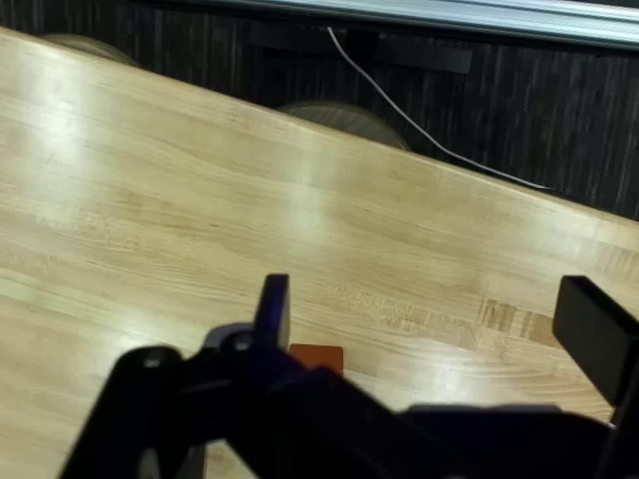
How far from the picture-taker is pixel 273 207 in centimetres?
43.8

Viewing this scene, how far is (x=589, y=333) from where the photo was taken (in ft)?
0.450

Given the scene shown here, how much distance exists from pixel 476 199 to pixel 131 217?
1.015 feet

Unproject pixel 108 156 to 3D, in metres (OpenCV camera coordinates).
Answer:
(-0.186, -0.073, 0.440)

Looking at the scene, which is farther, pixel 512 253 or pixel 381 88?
pixel 381 88

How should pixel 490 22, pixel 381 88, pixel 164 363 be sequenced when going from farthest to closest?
pixel 381 88
pixel 490 22
pixel 164 363

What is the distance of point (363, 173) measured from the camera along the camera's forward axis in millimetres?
428

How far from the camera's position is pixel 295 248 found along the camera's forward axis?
44.4 cm

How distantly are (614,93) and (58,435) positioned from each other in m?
1.289

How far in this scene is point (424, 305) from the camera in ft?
1.462

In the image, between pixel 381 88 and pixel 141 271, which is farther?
pixel 381 88

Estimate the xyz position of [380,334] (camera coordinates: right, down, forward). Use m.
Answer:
(0.057, 0.089, 0.453)

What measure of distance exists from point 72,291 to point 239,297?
0.515 feet

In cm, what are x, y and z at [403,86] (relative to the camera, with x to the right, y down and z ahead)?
(20.4, -37.2, 118.5)

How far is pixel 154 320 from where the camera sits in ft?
1.524

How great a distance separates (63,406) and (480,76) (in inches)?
42.74

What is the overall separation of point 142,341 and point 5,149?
21.1 centimetres

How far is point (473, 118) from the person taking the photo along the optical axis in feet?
3.893

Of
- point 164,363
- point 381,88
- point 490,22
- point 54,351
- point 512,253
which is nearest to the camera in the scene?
point 164,363

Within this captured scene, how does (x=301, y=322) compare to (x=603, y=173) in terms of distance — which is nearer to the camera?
(x=301, y=322)

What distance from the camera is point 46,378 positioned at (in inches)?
19.03

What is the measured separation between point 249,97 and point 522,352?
0.969 m

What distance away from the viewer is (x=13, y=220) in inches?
17.98
